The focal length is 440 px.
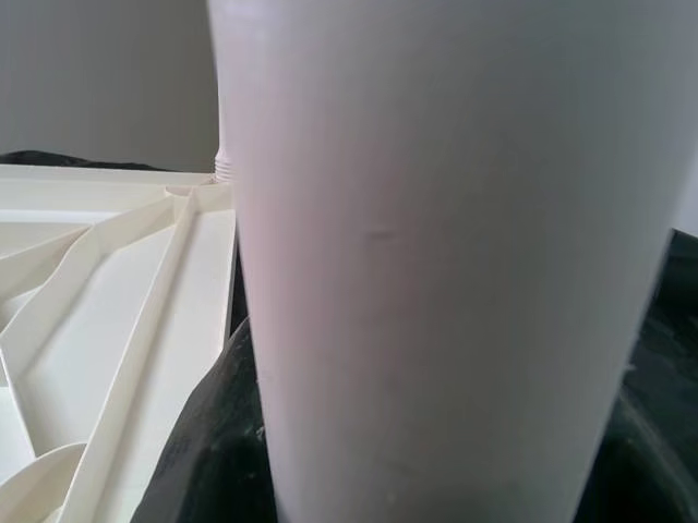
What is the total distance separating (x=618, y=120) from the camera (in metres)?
0.044

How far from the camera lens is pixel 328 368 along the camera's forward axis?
54 mm

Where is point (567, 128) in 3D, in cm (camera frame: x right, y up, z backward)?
(2.2, 1.3, -4.3)

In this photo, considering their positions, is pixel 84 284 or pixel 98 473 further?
pixel 84 284

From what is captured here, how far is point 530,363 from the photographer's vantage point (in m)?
0.052

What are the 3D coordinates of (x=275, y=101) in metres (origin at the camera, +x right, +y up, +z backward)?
(-0.008, 0.017, -0.048)

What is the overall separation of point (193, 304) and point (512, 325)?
0.982 ft

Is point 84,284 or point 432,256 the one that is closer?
point 432,256

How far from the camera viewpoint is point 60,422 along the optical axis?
0.224 meters

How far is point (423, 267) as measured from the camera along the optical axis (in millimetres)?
47

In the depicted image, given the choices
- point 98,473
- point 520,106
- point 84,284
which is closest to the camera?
point 520,106

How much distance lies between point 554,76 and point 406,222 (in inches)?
0.77

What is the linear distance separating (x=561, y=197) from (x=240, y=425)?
5.0cm

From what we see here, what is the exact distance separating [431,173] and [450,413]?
0.029 meters

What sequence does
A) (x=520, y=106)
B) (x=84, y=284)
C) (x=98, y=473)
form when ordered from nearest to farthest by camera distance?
(x=520, y=106), (x=98, y=473), (x=84, y=284)

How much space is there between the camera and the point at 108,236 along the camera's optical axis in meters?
0.391

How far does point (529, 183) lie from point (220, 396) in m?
0.050

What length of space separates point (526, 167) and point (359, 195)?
0.055ft

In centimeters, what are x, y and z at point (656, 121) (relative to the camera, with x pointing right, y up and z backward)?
(3.3, 1.4, -4.5)

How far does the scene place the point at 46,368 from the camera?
0.845ft

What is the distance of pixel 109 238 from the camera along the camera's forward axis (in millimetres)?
392

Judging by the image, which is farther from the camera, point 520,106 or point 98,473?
point 98,473

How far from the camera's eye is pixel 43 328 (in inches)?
11.23
